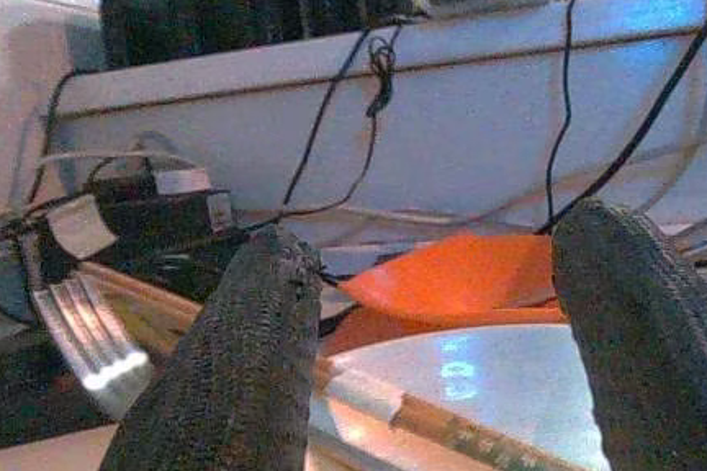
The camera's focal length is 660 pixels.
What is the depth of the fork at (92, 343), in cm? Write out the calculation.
Physical size ~ 1.9 cm
Opposite edges: (67, 362), (120, 322)
Apparent size = sqrt((120 - 67)**2 + (362 - 322)**2) = 66 px
Distance = focal length * physical size / apparent size = 660 * 1.9 / 66 = 19.0 cm
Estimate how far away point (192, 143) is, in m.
0.70
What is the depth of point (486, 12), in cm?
57.0
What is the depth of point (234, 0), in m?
0.74
